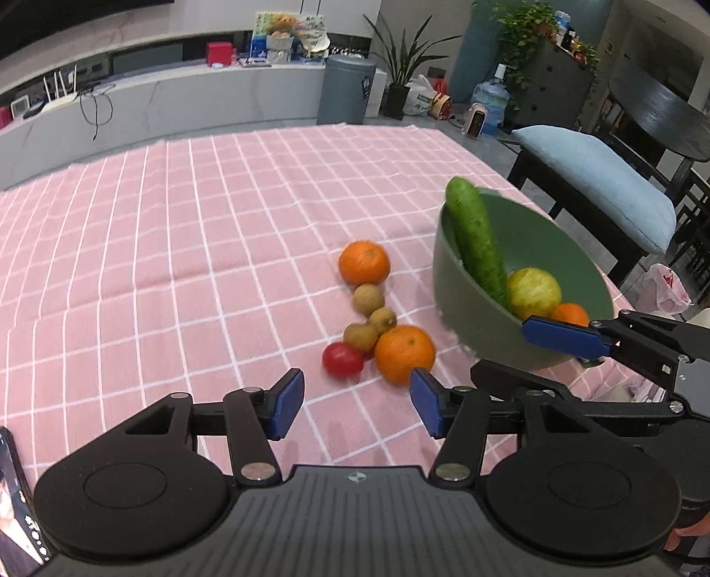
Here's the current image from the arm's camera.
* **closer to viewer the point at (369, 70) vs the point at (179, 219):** point at (179, 219)
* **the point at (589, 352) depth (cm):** 15
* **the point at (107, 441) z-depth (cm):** 6
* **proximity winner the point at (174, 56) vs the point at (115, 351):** point at (115, 351)
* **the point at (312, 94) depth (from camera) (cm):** 149
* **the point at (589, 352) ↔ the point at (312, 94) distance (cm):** 176
